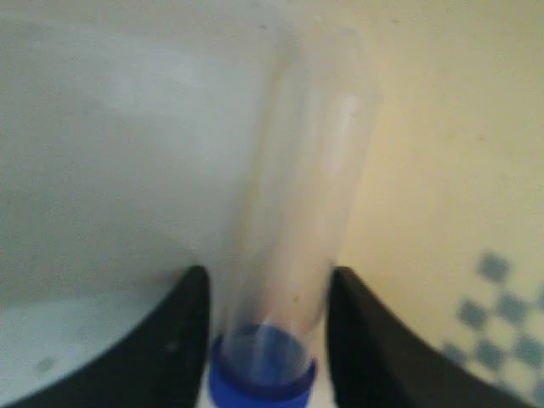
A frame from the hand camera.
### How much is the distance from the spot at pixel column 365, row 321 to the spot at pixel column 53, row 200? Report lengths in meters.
0.071 m

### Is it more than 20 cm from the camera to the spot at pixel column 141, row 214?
nope

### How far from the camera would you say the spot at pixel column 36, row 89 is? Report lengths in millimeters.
81 mm

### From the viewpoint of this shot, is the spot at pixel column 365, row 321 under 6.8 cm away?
nope

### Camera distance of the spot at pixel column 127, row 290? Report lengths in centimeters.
10.8 cm

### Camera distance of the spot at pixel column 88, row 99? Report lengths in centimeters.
8.6 cm

